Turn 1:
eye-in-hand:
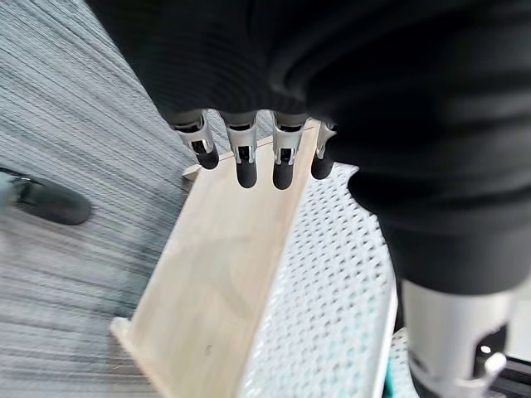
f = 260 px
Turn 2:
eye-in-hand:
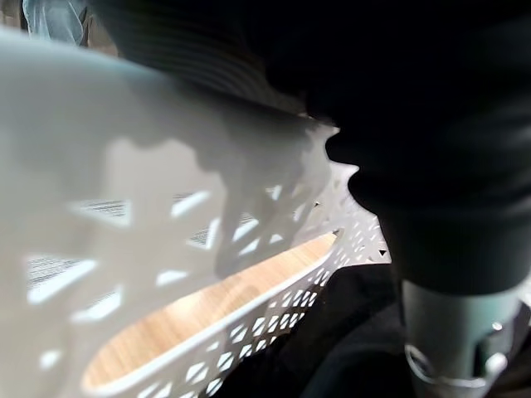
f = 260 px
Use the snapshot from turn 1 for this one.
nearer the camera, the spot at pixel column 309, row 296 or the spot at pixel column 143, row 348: The spot at pixel column 309, row 296.
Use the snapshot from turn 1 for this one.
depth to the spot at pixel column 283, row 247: 30cm.
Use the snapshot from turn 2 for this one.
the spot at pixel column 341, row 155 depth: 7cm.
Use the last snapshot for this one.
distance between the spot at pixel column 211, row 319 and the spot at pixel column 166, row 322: 2cm.
